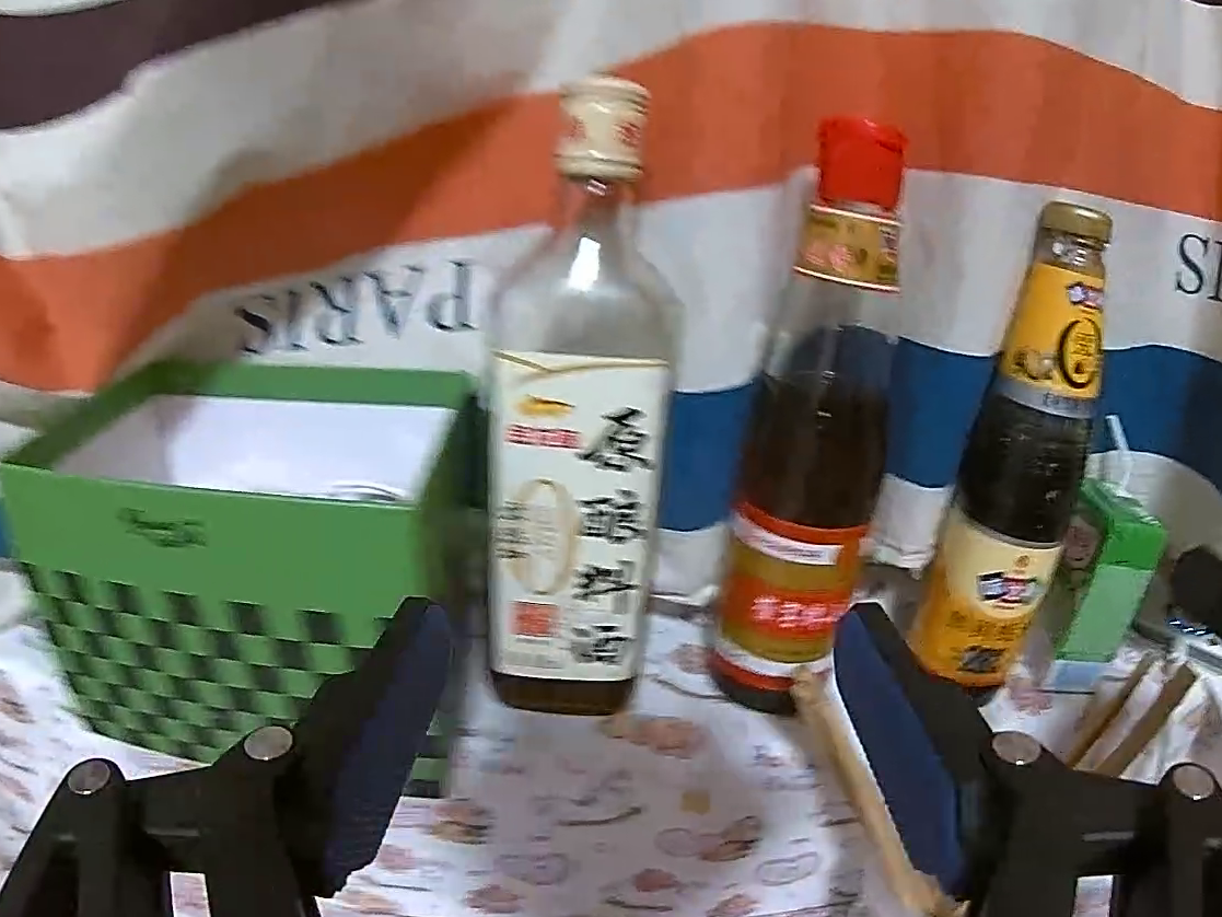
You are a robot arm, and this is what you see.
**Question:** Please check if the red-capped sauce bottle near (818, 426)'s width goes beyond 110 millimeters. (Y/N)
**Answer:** N

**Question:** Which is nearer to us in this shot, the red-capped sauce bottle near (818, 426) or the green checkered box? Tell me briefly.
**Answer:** Going with the green checkered box.

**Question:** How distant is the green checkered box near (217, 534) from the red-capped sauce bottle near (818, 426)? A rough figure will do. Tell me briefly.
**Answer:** About 213 millimeters apart.

